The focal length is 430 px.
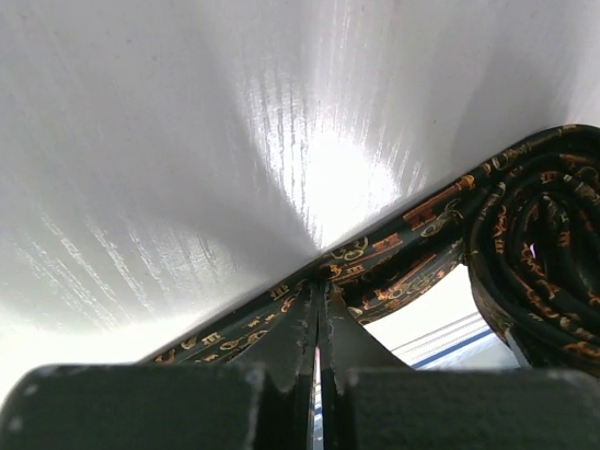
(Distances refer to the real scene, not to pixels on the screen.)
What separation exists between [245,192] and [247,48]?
0.037 metres

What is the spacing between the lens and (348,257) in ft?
0.453

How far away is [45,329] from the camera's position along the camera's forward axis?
114 mm

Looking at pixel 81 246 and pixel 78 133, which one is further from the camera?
pixel 81 246

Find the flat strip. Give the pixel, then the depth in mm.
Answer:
[407,237], 136 mm

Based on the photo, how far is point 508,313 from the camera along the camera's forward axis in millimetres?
123

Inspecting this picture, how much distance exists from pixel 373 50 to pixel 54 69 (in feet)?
0.185

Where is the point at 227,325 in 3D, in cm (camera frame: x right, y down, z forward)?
(-2.4, 3.4, 14.3)

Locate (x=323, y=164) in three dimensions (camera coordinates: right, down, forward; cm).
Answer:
(0.6, -1.5, 10.8)

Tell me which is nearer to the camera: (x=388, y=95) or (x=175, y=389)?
(x=175, y=389)

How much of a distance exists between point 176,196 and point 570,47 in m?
0.107

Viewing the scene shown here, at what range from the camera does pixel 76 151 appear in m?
0.078

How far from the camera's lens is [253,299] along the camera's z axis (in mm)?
146

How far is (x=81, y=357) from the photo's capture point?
0.436 feet

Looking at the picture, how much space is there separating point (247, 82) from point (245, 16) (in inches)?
0.48

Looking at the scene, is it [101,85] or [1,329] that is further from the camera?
[1,329]

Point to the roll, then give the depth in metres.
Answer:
[570, 258], 0.124 metres

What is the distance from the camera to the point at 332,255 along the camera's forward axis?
139 millimetres

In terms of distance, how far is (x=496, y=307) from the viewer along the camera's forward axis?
0.127 metres
